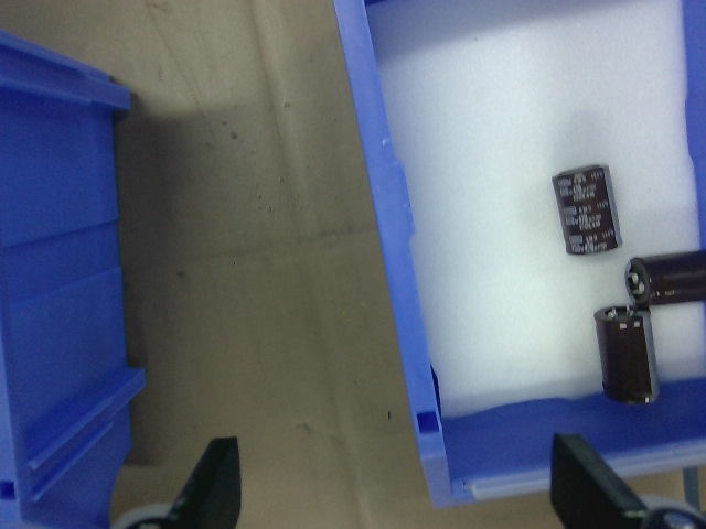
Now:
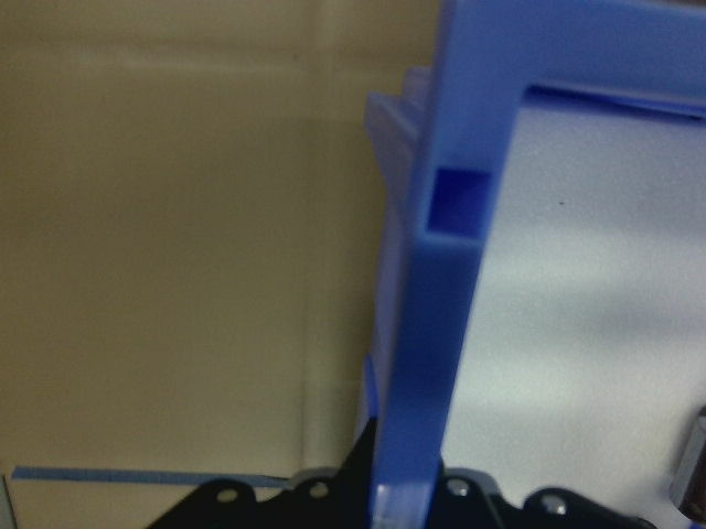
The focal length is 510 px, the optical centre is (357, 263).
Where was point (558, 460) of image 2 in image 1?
out of view
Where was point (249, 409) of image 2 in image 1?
out of view
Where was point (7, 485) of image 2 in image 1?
out of view
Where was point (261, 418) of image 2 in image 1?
out of view
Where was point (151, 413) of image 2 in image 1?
out of view
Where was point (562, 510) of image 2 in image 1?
on the gripper
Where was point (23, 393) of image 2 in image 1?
out of view
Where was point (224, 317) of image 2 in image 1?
out of view
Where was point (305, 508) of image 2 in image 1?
on the gripper
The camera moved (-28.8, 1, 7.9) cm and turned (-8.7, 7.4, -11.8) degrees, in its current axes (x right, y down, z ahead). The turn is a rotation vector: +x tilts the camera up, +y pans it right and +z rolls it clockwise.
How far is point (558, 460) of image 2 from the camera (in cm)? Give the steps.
In image 1: out of view, so can't triangulate
Depth by eye ≈ 23.3 cm
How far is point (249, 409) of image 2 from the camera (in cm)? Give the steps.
In image 1: out of view, so can't triangulate
Depth by eye ≈ 29.6 cm
